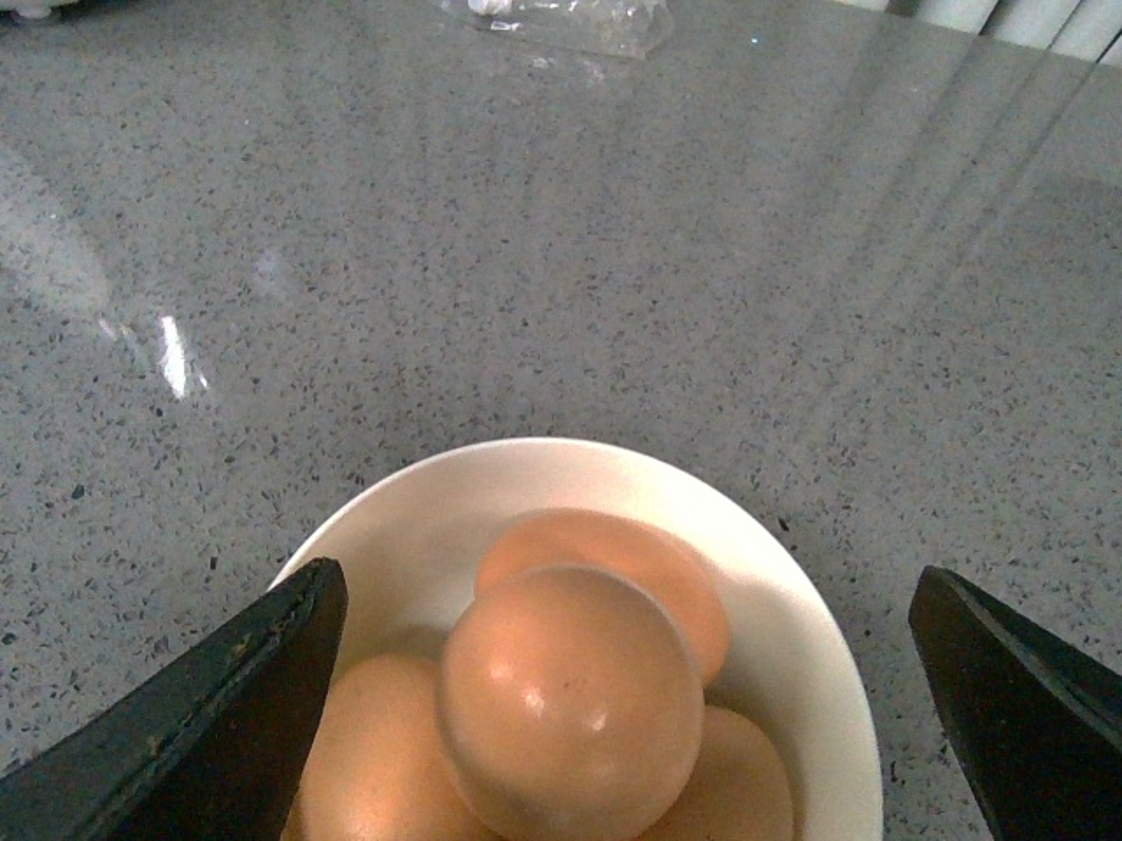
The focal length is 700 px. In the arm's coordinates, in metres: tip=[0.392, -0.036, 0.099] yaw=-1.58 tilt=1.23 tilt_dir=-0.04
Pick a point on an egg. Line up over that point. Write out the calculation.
Egg: pixel (570, 701)
Where the gripper would land: (617, 585)
Error right in the image ≈ -0.007 m
Error up in the image ≈ -0.015 m
Image right, in the arm's axes = (cos(yaw), sin(yaw)) = (cos(-1.58), sin(-1.58)) = (-0.009, -1.000)
Image up, in the arm's axes = (-sin(yaw), cos(yaw)) = (1.000, -0.009)
Move = error right * image right + error up * image up = -0.007 * (-0.009, -1.000) + (-0.015) * (1.000, -0.009) = (-0.015, 0.007) m
New position = tip + move = (0.392, -0.036) + (-0.015, 0.007) = (0.377, -0.029) m
Length of the move = sqrt((-0.015)^2 + 0.007^2) = 0.017 m
Lined up already (within 0.02 m)? 0.017 < 0.02, so yes
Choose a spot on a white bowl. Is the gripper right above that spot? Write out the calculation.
White bowl: pixel (411, 538)
Where the gripper would land: (617, 585)
Error right in the image ≈ -0.036 m
Error up in the image ≈ 0.031 m
Image right, in the arm's axes = (cos(yaw), sin(yaw)) = (cos(-1.58), sin(-1.58)) = (-0.009, -1.000)
Image up, in the arm's axes = (-sin(yaw), cos(yaw)) = (1.000, -0.009)
Move = error right * image right + error up * image up = -0.036 * (-0.009, -1.000) + 0.031 * (1.000, -0.009) = (0.031, 0.036) m
New position = tip + move = (0.392, -0.036) + (0.031, 0.036) = (0.423, 0.000) m
Length of the move = sqrt(0.031^2 + 0.036^2) = 0.048 m
Lined up (within 0.02 m)? 0.048 >= 0.02, so no
